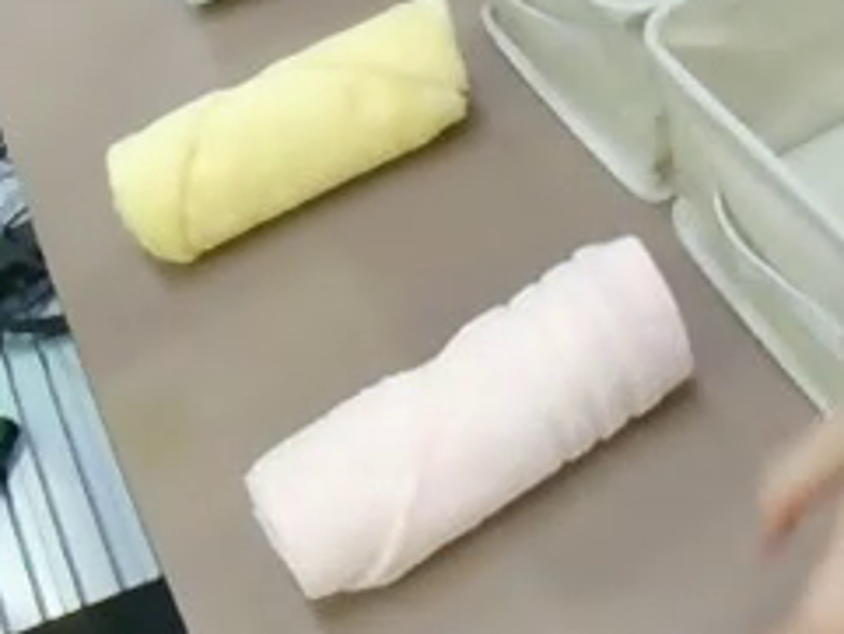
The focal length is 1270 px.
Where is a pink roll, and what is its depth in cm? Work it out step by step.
Position in the image: (400, 471)
Edge pixels: (276, 551), (671, 296)
Size in pixels = √((671 − 276)² + (551 − 296)²) = 470 px
Real size ≈ 21.4 cm
Depth = focal length × real size ÷ size in pixels = 1270 × 21.4 ÷ 470 = 57.8 cm
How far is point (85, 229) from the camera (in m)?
0.79
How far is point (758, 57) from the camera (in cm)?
63.6
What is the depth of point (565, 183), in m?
0.73
